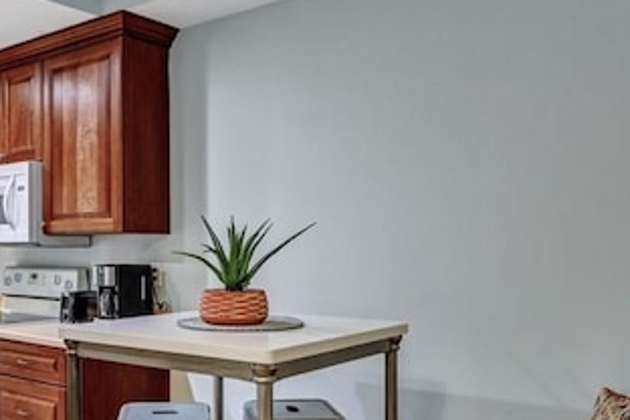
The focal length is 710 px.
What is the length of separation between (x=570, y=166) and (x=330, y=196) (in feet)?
2.91

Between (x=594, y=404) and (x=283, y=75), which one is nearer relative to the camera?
(x=594, y=404)

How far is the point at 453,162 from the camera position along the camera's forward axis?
264 cm

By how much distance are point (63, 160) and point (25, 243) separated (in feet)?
1.62

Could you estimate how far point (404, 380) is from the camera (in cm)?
268

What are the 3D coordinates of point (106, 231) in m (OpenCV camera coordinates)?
(-0.97, 0.10, 3.20)

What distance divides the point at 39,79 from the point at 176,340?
2316 millimetres

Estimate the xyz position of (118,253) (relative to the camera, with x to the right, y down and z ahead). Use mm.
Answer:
(-1019, 223, 3567)

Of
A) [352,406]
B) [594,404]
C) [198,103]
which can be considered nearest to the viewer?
[594,404]

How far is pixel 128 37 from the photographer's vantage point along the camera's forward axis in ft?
10.5

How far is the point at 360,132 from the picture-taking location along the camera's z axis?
9.35 feet

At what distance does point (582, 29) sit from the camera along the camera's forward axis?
2.45 m

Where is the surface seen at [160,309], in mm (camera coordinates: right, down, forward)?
(-748, 483, 3346)

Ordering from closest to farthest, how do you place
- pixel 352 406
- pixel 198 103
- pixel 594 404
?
1. pixel 594 404
2. pixel 352 406
3. pixel 198 103

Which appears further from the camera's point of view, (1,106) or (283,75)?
(1,106)

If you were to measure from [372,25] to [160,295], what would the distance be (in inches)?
61.3

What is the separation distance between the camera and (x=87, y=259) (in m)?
3.70

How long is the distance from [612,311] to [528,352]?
0.94 ft

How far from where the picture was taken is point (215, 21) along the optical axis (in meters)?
3.29

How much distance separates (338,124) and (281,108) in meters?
0.29

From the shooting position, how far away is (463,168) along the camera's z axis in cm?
262

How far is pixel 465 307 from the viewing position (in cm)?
258
